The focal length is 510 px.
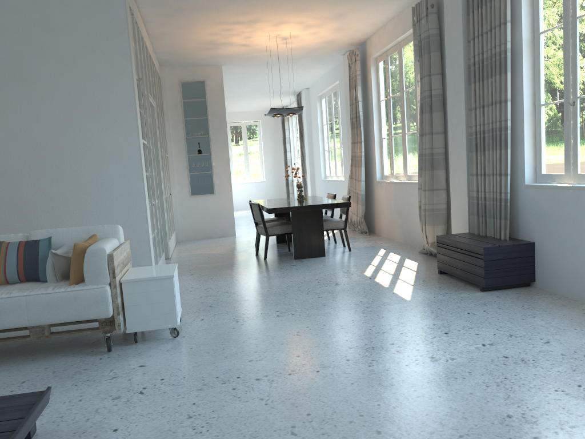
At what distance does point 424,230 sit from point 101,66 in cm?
397

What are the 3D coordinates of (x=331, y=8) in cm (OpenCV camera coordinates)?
(50, -281, 656)

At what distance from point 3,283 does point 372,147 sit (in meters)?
6.13

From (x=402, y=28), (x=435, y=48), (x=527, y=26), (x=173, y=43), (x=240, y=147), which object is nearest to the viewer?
(x=527, y=26)

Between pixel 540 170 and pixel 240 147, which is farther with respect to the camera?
pixel 240 147

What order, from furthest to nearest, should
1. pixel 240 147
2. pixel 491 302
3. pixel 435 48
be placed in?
pixel 240 147 → pixel 435 48 → pixel 491 302

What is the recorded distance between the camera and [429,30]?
575 centimetres

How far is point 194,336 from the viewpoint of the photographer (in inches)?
150

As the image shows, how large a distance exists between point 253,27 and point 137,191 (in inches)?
133

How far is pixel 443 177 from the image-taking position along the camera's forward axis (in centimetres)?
593

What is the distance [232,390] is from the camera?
281 centimetres

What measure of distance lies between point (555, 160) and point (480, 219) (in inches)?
39.8

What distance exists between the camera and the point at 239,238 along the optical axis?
9.51 meters

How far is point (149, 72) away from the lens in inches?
271

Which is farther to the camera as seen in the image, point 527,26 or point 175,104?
point 175,104

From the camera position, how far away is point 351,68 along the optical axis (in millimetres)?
8667

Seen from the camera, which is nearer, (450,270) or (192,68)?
(450,270)

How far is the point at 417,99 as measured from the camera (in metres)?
6.85

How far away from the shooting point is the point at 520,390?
102 inches

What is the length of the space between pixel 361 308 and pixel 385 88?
4.80 m

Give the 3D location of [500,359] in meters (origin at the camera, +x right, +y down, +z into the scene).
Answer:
(1.23, 0.79, 2.98)

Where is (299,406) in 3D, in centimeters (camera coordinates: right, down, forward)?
(3, 92, 257)

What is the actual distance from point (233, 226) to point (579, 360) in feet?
24.8
